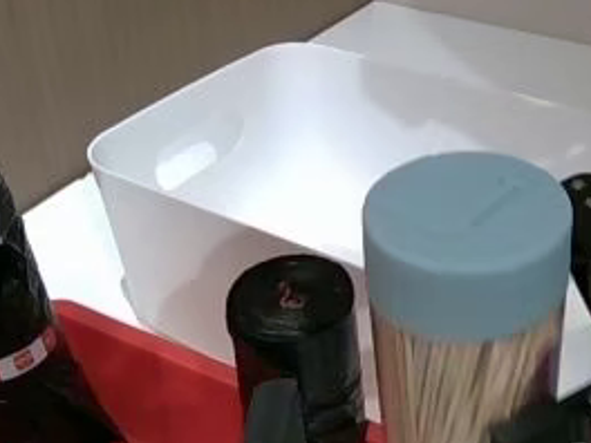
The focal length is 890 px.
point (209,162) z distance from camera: 59.2 centimeters
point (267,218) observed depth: 63.0 centimeters
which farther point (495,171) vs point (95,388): point (95,388)
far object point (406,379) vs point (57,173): point (57,173)
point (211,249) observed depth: 46.1 centimeters
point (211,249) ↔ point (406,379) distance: 25.2 centimeters
